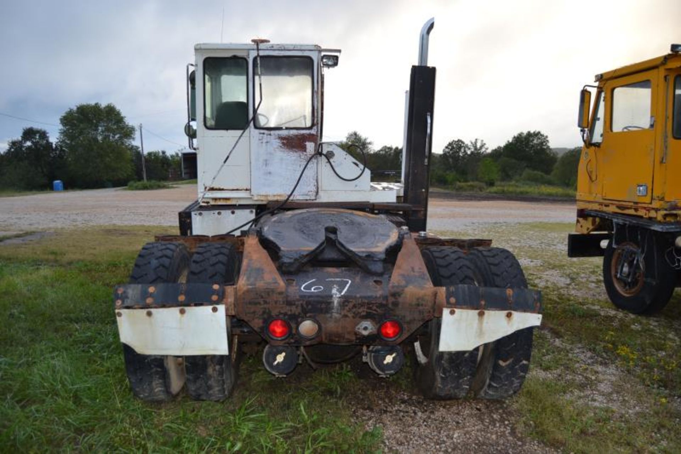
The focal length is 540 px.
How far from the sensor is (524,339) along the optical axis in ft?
11.9

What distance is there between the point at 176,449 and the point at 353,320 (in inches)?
51.5

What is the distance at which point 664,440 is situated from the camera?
11.8ft

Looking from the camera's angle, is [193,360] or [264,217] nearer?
[193,360]

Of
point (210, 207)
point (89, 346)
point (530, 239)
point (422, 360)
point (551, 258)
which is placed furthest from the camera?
point (530, 239)

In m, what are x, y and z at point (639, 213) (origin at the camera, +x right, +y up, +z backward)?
(3.61, 0.16, -6.46)

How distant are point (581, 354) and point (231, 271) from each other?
3592 mm

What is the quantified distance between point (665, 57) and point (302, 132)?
4232 mm

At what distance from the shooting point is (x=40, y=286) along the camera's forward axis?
6828 millimetres

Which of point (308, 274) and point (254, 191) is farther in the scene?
point (254, 191)

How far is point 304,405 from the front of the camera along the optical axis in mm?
3799

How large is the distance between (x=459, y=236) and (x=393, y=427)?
36.3 feet

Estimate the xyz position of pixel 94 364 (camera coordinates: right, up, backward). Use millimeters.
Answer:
(-2030, -1132, -4426)

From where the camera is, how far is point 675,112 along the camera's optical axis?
6.14 m

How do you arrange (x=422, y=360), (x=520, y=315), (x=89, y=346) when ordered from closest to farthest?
(x=520, y=315), (x=422, y=360), (x=89, y=346)

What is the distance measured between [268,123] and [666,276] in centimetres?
499

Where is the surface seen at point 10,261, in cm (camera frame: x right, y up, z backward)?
(-548, -57, -891)

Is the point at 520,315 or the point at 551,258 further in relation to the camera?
the point at 551,258

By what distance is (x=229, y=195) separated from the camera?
5871 mm

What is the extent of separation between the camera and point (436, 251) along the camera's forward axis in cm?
390

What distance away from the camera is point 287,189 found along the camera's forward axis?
19.2 ft

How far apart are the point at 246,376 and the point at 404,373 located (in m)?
1.31

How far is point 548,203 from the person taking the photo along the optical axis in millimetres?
28516
